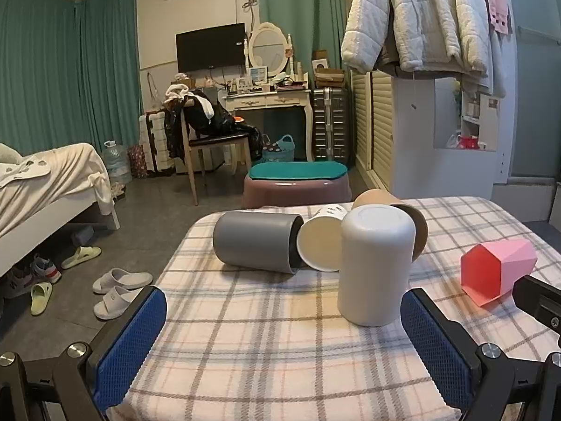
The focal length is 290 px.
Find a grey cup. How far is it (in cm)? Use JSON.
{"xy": [255, 241], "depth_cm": 32.5}
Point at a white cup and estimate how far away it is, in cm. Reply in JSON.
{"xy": [374, 264], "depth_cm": 22.7}
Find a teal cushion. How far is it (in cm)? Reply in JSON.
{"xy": [298, 171], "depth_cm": 90.0}
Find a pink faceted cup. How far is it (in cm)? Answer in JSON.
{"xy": [496, 271], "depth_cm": 22.4}
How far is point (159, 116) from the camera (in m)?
2.445
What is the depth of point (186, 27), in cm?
243.3
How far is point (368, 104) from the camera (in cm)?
189.0
